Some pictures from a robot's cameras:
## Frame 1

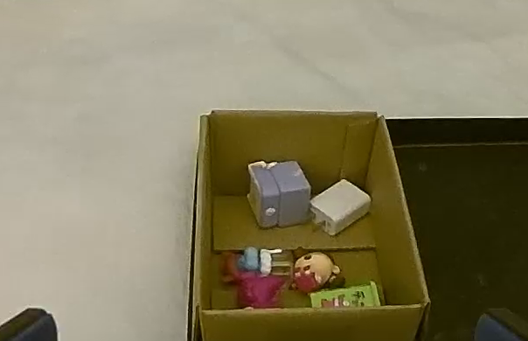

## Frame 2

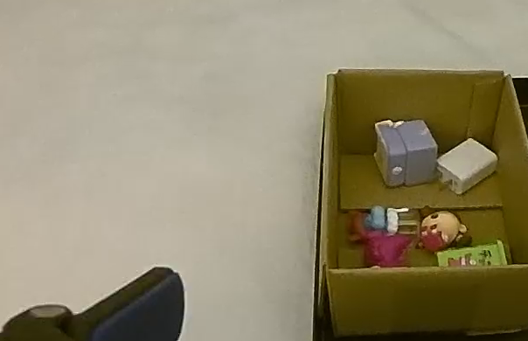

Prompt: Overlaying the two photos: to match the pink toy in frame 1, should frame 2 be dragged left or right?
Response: Left.

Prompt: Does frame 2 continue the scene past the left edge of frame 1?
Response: Yes.

